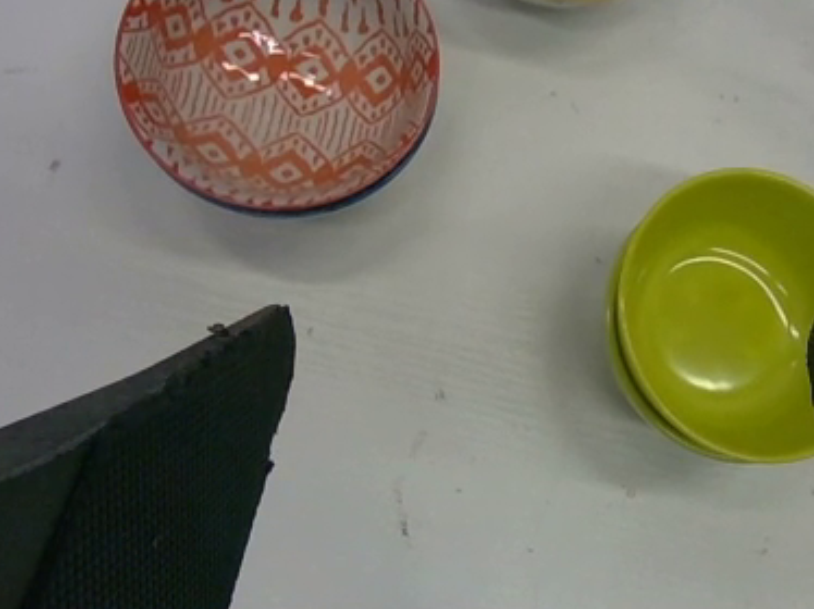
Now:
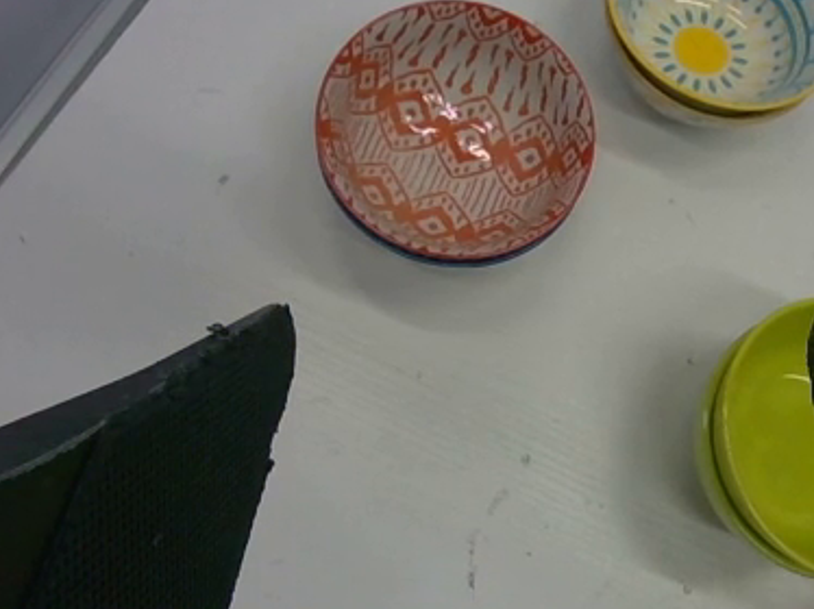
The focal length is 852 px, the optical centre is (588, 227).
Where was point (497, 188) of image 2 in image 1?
[351, 118]
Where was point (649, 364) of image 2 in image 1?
[555, 272]
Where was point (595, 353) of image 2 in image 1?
[495, 272]
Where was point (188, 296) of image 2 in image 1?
[41, 299]
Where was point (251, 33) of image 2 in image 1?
out of view
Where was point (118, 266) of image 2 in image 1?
out of view
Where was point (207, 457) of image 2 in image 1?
on the gripper
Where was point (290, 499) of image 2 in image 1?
hidden
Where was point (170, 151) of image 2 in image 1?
out of view
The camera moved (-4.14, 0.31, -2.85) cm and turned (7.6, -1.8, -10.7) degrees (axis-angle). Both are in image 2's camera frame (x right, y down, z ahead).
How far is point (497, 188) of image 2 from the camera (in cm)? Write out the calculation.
Match in image 1: (351, 118)
Lens distortion: small
Without the rotation = (351, 118) rotated by (-7.6, 1.8, 10.7) degrees = (395, 193)
Parallax in x = 395 - 497 = -102 px
Pixels from centre = 395 - 588 = -193 px
Depth = (focal length * move right - pixels from centre * move ahead) / parallax = (852 * (-4.14) - (-193) * (-2.85)) / (-102) = (-3527.28 - 550.05) / (-102) = -4077.33 / (-102) = 40.0 cm
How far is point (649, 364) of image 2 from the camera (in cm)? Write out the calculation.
Match in image 1: (555, 272)
Lens distortion: small
Without the rotation = (555, 272) rotated by (-7.6, 1.8, 10.7) degrees = (563, 382)
Parallax in x = 563 - 649 = -86 px
Pixels from centre = 563 - 588 = -25 px
Depth = (focal length * move right - pixels from centre * move ahead) / parallax = (852 * (-4.14) - (-25) * (-2.85)) / (-86) = (-3527.28 - 71.25) / (-86) = -3598.53 / (-86) = 41.8 cm
